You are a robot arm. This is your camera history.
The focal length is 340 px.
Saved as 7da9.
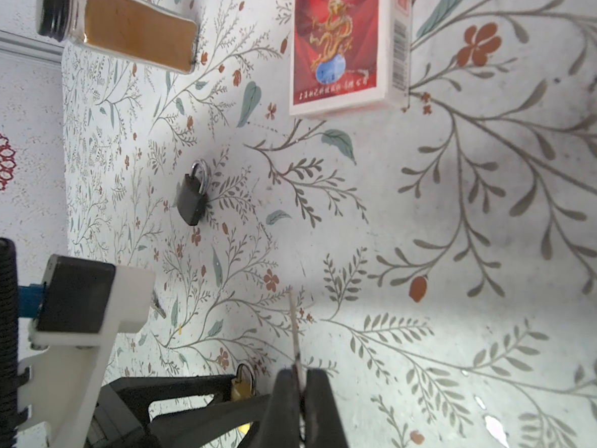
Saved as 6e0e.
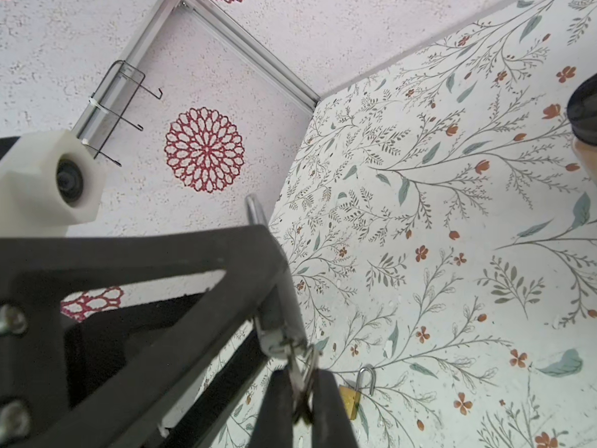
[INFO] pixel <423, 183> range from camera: 40cm
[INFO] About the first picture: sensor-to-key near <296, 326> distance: 20cm
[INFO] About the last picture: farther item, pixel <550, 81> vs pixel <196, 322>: Pixel <550, 81>
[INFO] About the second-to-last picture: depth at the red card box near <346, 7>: 14cm
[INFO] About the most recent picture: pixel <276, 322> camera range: 10cm
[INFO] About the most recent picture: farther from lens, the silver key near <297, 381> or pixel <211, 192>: Pixel <211, 192>
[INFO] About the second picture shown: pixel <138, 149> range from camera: 65cm
